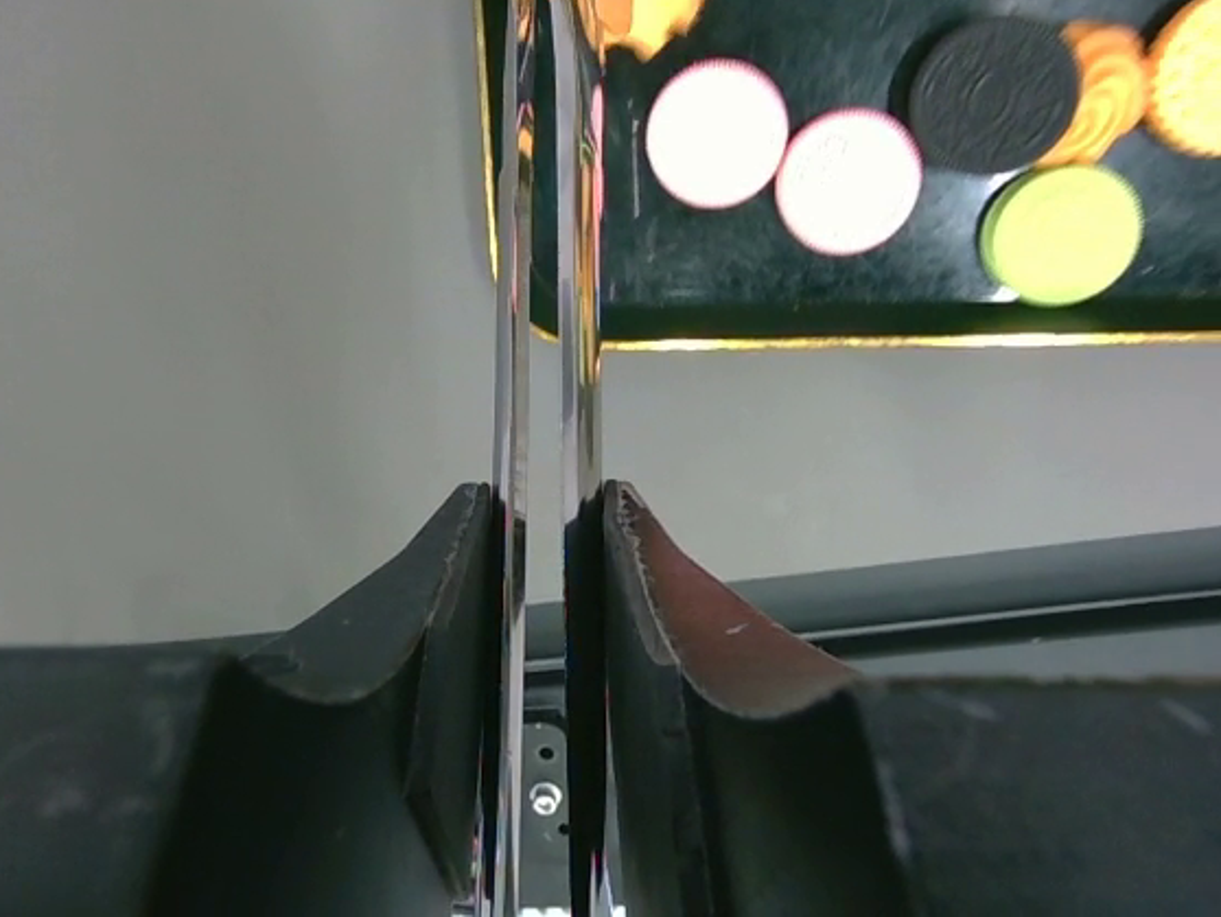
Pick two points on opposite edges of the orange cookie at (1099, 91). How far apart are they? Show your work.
Actual span ≈ 3.9 cm
Opposite edges: (1086, 161), (1113, 26)
Span in the image = √((1113 - 1086)² + (161 - 26)²) = 138 px
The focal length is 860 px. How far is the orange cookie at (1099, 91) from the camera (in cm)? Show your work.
Distance from the camera = focal length × actual span / span in the image = 860 × 3.9 / 138 = 24.3 cm
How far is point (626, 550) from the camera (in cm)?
11.0
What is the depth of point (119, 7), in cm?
29.6
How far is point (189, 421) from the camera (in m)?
0.34
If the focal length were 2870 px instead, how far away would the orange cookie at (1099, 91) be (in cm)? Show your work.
Distance from the camera = focal length × actual span / span in the image = 2870 × 3.9 / 138 = 81.1 cm
